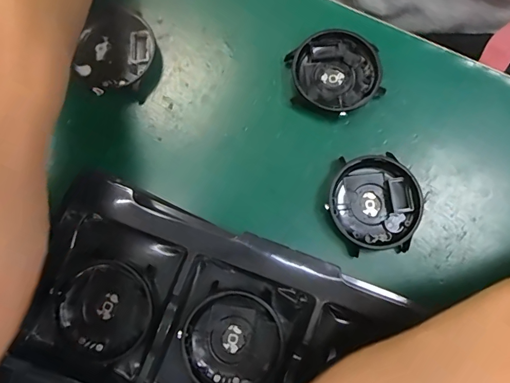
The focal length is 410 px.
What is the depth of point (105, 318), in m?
0.179
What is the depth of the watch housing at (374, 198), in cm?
20.0
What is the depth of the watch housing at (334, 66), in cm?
21.3
